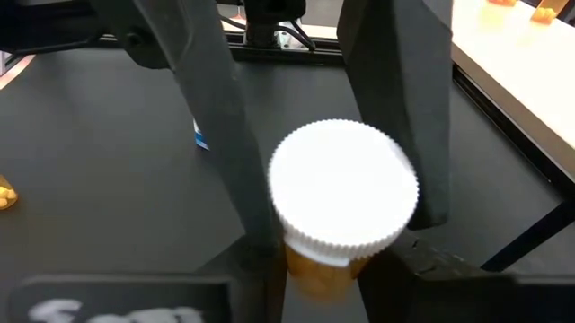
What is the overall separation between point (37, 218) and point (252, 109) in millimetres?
258

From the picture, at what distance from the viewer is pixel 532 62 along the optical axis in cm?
25.3

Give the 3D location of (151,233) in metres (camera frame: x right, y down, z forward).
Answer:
(-0.123, 0.064, 0.258)

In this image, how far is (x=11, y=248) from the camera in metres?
0.23

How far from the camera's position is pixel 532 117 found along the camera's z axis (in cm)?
18.7

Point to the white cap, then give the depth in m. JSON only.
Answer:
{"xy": [343, 192], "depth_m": 0.051}

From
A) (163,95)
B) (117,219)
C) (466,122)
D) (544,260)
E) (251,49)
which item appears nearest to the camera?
(117,219)

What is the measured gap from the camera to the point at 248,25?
19.25 inches

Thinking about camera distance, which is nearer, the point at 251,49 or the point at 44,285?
the point at 44,285

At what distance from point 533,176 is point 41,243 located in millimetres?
544

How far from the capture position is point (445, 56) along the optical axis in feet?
0.19

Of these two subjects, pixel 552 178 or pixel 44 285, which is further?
pixel 552 178

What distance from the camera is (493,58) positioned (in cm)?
24.7

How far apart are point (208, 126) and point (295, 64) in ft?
1.58

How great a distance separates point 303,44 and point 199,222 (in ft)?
1.24

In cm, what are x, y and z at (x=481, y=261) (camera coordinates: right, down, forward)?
(18.6, 9.6, 27.8)

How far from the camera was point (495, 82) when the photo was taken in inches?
8.54

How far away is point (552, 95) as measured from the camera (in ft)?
0.69
